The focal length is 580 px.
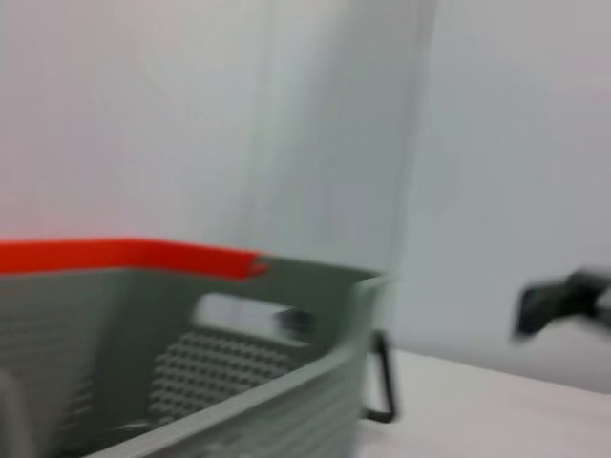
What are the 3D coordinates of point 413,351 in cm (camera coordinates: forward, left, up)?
(98.4, -19.3, -20.1)

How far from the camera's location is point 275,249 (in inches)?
27.99

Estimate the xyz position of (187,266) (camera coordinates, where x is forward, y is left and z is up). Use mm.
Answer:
(481, 92, -28)

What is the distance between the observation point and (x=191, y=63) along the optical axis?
56.2cm

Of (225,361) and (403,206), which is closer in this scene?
(225,361)

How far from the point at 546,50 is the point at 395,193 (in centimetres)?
31.3

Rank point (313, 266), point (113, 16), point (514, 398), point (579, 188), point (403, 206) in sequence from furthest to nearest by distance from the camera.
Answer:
point (403, 206) > point (579, 188) > point (514, 398) > point (113, 16) > point (313, 266)

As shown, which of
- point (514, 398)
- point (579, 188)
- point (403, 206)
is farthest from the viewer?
point (403, 206)

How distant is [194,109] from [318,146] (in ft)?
0.767

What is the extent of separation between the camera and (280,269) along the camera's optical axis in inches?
17.37

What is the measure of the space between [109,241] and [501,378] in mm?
604

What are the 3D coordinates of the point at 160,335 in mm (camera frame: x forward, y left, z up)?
(488, 116, -86)

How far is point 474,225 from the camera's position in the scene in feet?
3.079

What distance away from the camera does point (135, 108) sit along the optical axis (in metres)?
0.512

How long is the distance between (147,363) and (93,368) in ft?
0.140

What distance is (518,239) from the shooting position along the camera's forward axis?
0.907 m

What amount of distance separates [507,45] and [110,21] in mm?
662

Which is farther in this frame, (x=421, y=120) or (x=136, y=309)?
(x=421, y=120)

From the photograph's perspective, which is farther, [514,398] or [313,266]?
[514,398]

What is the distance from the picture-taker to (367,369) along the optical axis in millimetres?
366

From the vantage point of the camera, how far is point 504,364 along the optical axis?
0.916 meters

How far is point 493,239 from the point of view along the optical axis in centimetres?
92.5

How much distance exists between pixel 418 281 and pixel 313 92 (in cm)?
39.9
